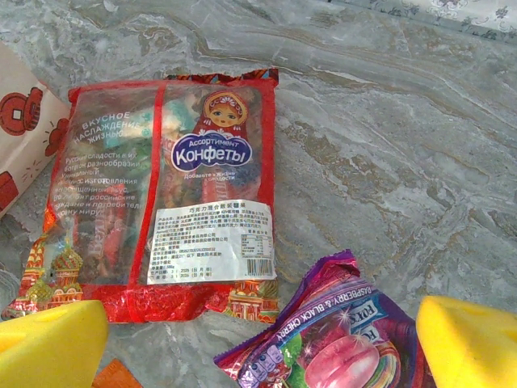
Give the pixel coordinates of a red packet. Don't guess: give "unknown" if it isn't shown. (161, 194)
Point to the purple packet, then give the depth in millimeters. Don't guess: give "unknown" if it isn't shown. (335, 343), 207mm
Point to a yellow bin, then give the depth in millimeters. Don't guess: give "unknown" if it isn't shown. unknown
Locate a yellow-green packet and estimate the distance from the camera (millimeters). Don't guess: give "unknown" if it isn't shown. unknown
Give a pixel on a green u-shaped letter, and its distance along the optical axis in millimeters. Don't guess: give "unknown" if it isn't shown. unknown
